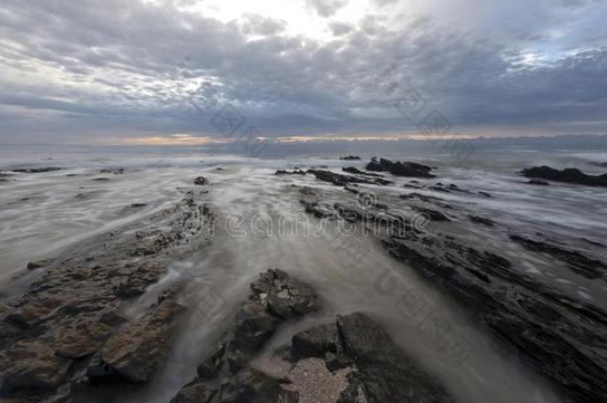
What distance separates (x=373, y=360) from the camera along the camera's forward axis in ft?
12.9

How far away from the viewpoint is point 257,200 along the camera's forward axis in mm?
16555

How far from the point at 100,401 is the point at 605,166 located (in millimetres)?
55090

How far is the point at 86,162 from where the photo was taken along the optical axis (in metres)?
50.2

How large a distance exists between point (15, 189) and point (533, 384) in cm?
2814

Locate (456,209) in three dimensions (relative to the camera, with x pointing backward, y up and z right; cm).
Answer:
(-1463, -40, 750)

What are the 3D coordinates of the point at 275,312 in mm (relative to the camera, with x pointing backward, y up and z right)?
(-5355, -1943, -491)

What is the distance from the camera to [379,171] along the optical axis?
1354 inches

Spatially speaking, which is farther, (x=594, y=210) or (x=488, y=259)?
(x=594, y=210)

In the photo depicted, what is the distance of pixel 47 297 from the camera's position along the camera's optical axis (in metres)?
6.11

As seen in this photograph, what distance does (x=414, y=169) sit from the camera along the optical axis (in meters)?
31.1

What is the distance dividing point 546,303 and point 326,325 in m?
4.57

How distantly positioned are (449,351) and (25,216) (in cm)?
1627

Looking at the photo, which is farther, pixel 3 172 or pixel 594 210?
pixel 3 172

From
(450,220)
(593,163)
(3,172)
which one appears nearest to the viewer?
(450,220)

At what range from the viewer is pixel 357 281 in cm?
706

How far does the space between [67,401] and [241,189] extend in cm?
1734

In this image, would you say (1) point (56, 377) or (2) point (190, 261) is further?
(2) point (190, 261)

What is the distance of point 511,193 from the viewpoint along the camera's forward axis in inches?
798

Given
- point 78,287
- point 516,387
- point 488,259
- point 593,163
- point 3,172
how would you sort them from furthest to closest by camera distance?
1. point 593,163
2. point 3,172
3. point 488,259
4. point 78,287
5. point 516,387

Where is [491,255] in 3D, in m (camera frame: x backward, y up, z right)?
(-8.18, -1.48, 5.18)

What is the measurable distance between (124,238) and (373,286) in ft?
25.9

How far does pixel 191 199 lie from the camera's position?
16461 millimetres
